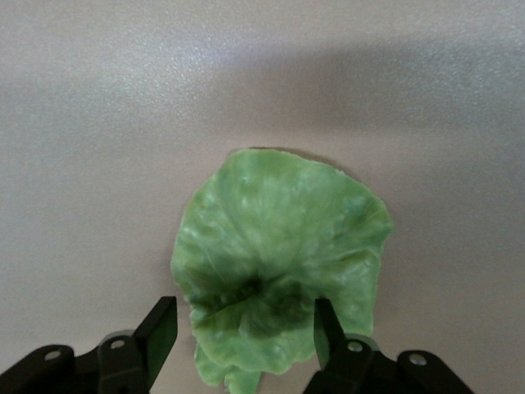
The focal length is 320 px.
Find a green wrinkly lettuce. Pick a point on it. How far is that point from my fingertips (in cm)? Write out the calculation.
Where the fingertips would meet: at (245, 320), depth ≈ 16.4 cm
Green wrinkly lettuce: at (281, 233), depth ≈ 14.6 cm
Forward = object depth - fingertip depth = 14.6 - 16.4 = -1.8 cm
Right of the fingertips ≈ 1.8 cm
Down from the fingertips ≈ -4.7 cm
Total distance = √(forward² + right² + down²) = √((-1.8)² + 1.8² + (-4.7)²) = 5.3 cm
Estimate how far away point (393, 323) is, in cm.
16.7
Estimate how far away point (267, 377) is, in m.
0.186
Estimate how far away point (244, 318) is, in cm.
15.8
